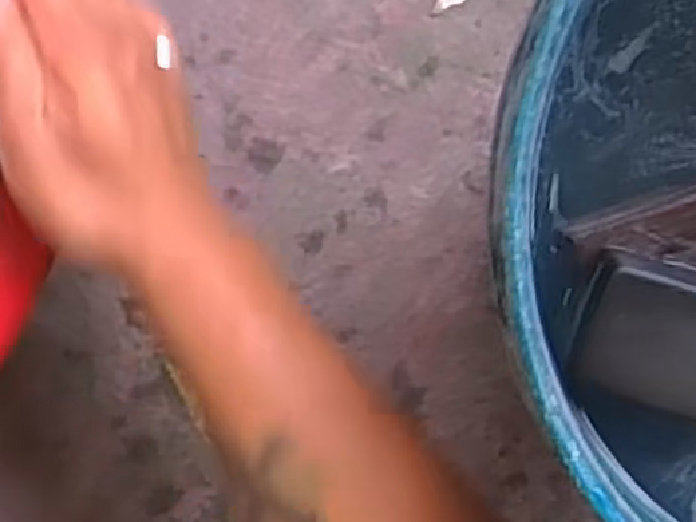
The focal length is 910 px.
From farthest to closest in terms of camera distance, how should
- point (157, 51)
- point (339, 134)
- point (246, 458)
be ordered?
1. point (339, 134)
2. point (157, 51)
3. point (246, 458)

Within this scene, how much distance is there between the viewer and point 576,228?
1.007 feet

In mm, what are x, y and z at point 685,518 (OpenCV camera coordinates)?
(122, 93, 308)

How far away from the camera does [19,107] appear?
37.9 cm

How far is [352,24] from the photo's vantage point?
23.02 inches

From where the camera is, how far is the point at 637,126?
309 millimetres

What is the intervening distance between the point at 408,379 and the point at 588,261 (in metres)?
0.302

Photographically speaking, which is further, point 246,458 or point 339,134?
point 339,134

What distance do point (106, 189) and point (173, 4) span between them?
0.830 ft

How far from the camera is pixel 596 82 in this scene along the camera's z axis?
0.310 metres

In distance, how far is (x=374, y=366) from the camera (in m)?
0.591

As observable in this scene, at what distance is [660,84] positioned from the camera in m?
0.307

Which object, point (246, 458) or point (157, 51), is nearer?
point (246, 458)

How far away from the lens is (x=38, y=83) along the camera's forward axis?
1.253ft

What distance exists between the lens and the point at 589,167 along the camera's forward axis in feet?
1.021

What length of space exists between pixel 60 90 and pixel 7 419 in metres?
0.319

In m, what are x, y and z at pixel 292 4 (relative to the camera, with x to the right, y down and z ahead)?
(-0.030, -0.154, 0.590)

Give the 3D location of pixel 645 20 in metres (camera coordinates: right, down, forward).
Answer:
(0.101, -0.081, 0.307)

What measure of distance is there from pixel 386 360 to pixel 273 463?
0.225 metres

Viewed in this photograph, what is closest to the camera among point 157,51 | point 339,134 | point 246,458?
point 246,458

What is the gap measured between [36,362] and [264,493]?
0.973 ft

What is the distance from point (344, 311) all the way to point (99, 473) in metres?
0.194
